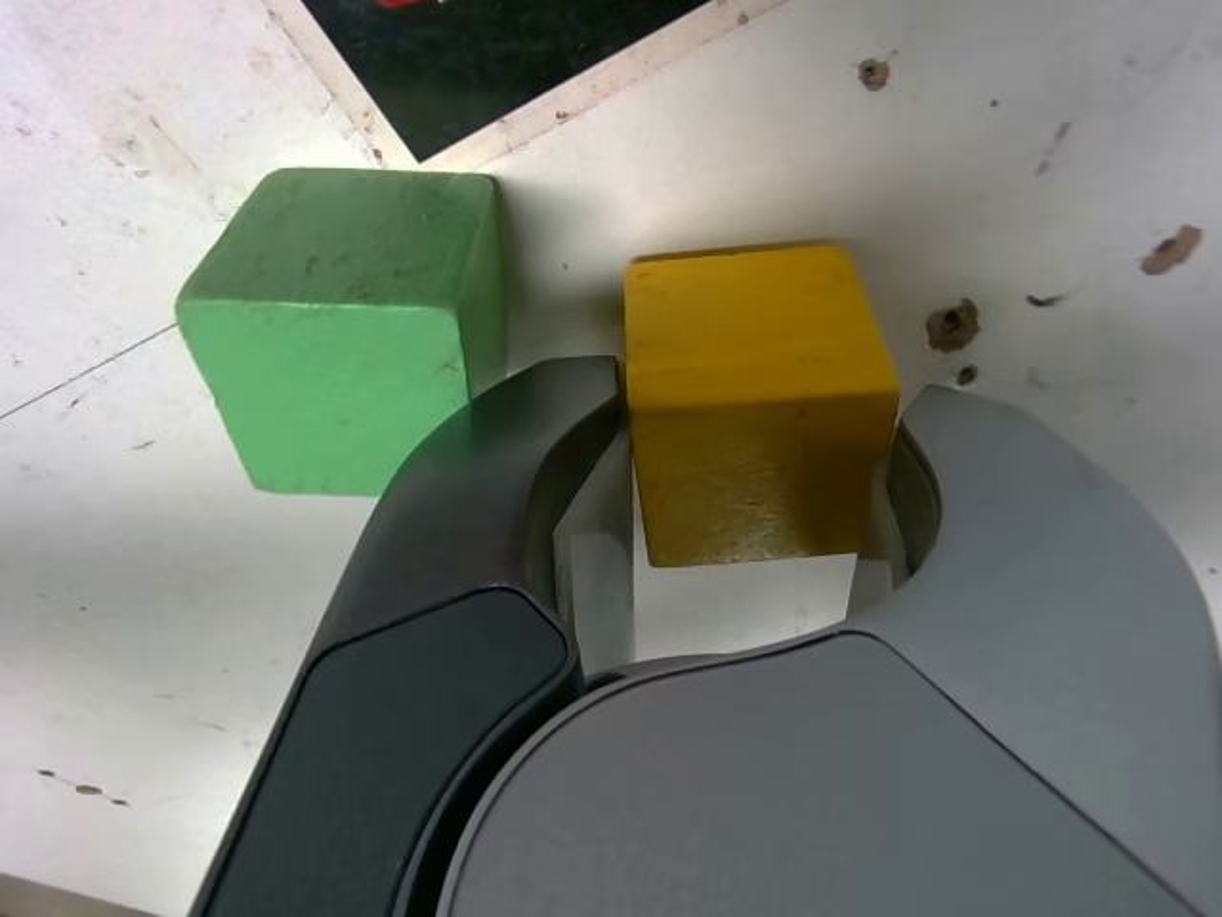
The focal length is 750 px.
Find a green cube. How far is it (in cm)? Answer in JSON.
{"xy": [344, 325], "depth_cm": 10.3}
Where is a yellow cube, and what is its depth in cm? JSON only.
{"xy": [758, 400], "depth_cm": 10.2}
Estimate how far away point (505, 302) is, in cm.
14.2
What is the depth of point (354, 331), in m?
0.104
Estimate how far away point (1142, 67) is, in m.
0.112
